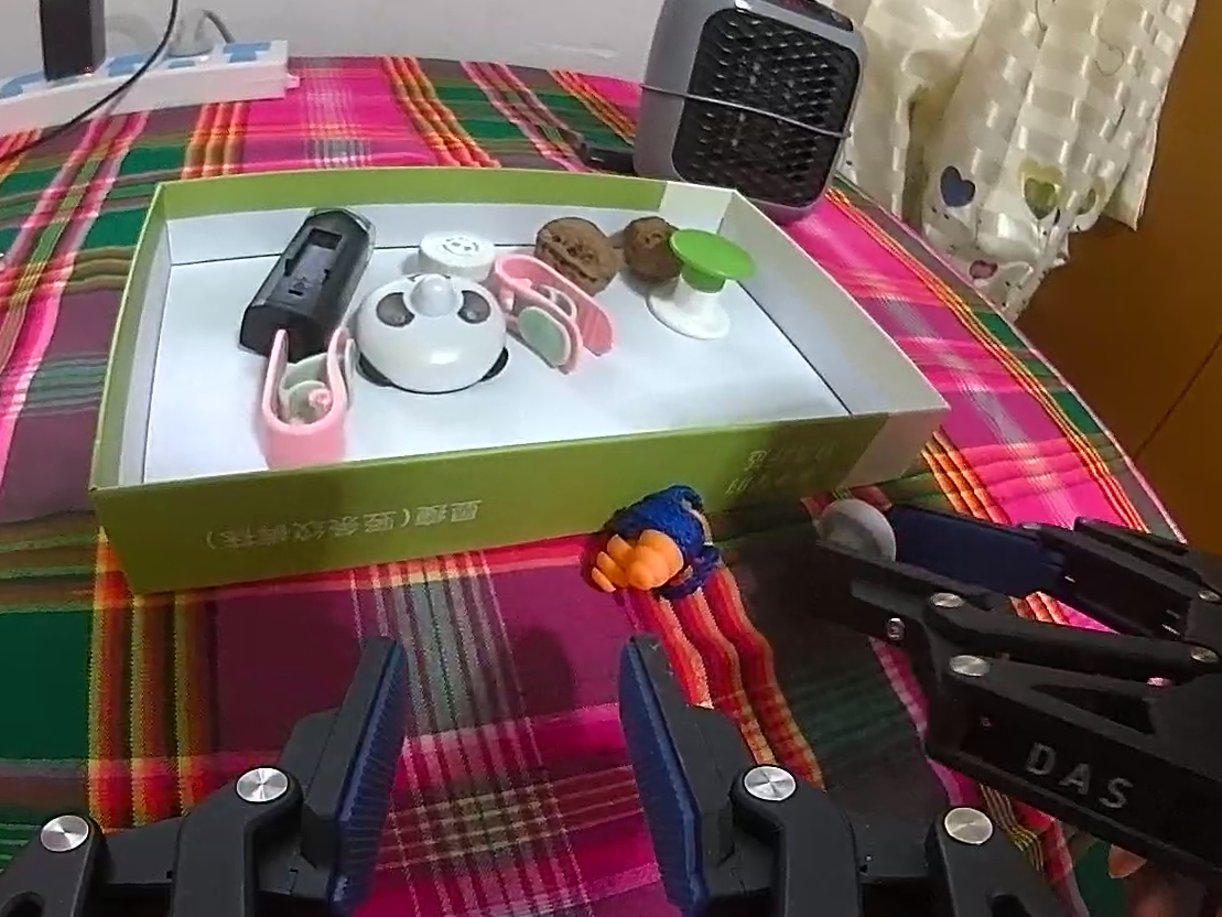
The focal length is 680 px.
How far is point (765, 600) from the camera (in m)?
0.170
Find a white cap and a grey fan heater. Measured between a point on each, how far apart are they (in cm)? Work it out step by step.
White cap: at (447, 251), depth ≈ 21.9 cm
Grey fan heater: at (754, 73), depth ≈ 27.4 cm
Gap in the image plane ≈ 18.6 cm
Depth gap = 27.4 - 21.9 = 5.5 cm
Distance = sqrt(gap in the image plane^2 + depth gap^2) = sqrt(18.6^2 + 5.5^2) = 19.4 cm
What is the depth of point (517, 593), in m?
0.159
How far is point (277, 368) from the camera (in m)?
0.168
